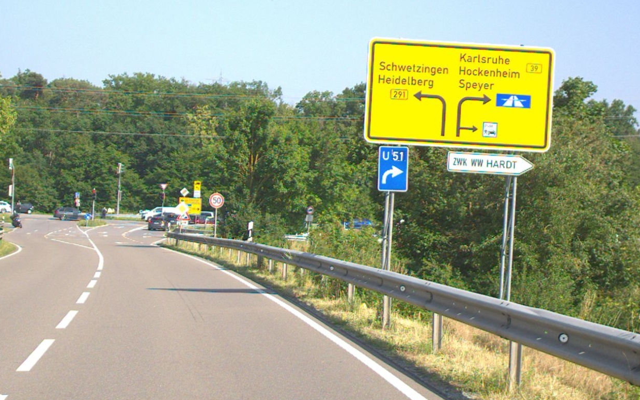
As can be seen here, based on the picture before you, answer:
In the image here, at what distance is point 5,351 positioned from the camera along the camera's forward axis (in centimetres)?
1847

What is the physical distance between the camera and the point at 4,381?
605 inches

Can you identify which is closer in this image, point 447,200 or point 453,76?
point 453,76

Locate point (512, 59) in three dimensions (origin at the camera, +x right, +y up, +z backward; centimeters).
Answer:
(327, 237, -3031)

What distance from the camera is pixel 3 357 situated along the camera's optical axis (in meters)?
17.8

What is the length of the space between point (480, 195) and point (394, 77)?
8818mm

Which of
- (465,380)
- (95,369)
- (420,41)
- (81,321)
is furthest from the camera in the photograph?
(420,41)

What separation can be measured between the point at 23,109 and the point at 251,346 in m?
55.0

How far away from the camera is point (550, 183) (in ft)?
117

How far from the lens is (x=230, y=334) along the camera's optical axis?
21.0m

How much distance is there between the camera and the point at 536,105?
30.4 metres

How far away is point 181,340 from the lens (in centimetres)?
2019

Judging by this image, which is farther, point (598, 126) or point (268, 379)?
point (598, 126)

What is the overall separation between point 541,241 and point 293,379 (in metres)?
21.1

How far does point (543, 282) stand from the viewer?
34.1m

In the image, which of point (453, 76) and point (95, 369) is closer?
point (95, 369)

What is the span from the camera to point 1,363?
56.1 ft

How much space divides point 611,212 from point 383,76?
7.91m

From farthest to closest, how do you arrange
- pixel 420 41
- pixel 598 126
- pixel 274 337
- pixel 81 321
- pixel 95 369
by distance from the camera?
1. pixel 598 126
2. pixel 420 41
3. pixel 81 321
4. pixel 274 337
5. pixel 95 369

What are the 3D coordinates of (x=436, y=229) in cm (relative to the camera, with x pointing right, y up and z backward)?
(280, -71, -4260)

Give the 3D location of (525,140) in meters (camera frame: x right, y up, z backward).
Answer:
(3.51, 1.01, -30.39)

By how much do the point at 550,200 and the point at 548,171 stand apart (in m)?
0.73

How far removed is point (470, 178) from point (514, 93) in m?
8.41
